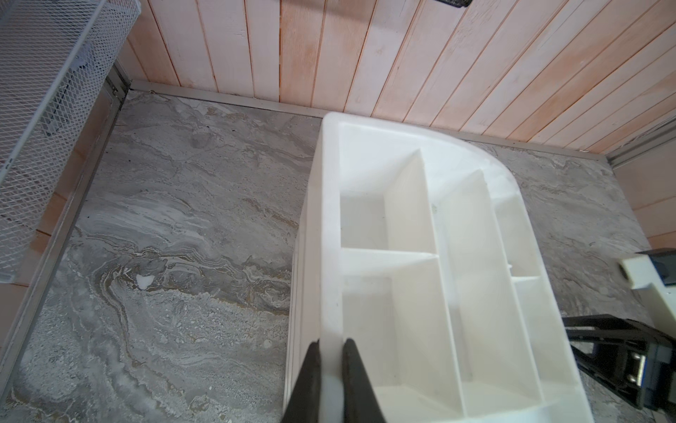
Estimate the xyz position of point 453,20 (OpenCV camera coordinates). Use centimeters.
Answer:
(18.9, -28.6, 36.8)

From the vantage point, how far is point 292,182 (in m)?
0.402

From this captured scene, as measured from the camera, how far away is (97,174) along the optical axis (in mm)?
345

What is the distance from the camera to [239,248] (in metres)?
0.345

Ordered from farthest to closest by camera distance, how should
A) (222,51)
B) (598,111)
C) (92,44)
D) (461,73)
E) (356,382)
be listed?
(598,111), (461,73), (222,51), (92,44), (356,382)

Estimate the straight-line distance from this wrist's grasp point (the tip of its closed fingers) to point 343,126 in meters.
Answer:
0.118

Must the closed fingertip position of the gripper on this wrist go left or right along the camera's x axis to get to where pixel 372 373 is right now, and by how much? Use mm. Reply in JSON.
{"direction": "right", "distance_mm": 29}

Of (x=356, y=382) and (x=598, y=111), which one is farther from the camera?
(x=598, y=111)

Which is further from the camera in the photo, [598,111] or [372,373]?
[598,111]

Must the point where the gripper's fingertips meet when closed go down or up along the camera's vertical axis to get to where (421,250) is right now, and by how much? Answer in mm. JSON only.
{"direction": "up", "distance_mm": 29}

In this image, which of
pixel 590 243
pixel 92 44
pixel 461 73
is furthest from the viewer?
pixel 590 243

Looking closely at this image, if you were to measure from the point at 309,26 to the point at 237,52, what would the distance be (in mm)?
130

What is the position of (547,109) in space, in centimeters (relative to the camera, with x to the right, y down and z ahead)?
(46.6, -21.8, 51.2)

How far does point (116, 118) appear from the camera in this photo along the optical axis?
0.381m

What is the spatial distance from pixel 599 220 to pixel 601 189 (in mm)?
92

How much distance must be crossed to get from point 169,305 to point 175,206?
131 millimetres

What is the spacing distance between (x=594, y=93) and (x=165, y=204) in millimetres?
822

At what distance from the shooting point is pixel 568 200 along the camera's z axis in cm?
51.9

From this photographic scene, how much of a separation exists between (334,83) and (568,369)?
470 millimetres

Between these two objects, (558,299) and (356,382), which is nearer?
(356,382)

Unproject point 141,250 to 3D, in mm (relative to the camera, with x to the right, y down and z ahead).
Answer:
(-258, 43, 320)

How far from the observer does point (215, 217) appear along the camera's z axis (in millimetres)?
355

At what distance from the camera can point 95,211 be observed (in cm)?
32.6

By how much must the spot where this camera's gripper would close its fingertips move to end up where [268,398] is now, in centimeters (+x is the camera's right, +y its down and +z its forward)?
(-7.8, 15.6, 19.3)

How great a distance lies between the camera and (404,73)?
440 millimetres

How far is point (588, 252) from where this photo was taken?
1.568 feet

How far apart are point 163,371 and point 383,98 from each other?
0.539m
